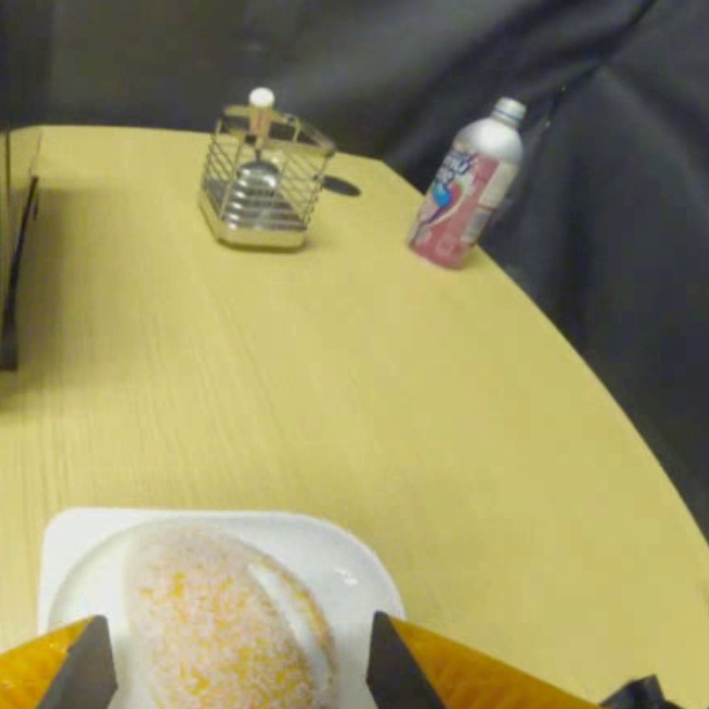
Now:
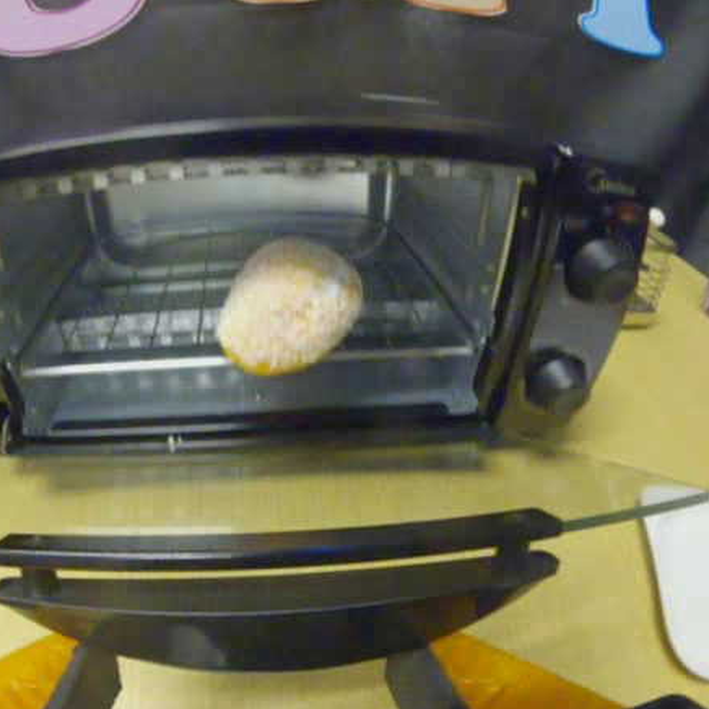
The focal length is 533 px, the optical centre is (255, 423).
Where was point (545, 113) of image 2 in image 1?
[272, 29]
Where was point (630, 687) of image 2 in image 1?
out of view
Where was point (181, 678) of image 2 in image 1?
out of view
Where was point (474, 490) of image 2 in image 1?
out of view
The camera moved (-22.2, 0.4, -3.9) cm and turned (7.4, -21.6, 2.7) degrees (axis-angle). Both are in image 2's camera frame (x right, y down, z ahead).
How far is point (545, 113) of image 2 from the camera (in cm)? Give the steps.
Same point in image 1: (272, 29)
Lens distortion: too large to triangulate
Depth ≈ 52.2 cm
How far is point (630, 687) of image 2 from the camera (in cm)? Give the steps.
Same point in image 1: out of view, so can't triangulate
Depth ≈ 17.7 cm
